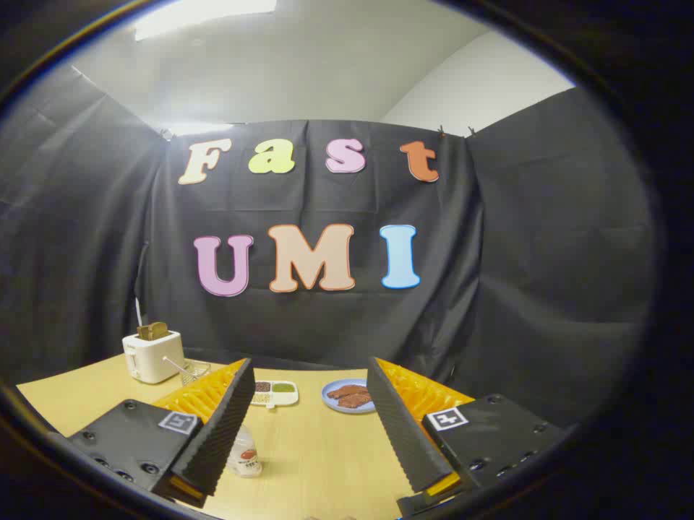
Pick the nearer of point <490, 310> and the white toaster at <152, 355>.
the white toaster at <152, 355>

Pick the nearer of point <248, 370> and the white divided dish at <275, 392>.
point <248, 370>

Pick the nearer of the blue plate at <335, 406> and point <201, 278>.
the blue plate at <335, 406>

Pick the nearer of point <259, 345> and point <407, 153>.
point <259, 345>

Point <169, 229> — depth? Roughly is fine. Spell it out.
ninety-nine centimetres

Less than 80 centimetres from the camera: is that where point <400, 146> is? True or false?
false

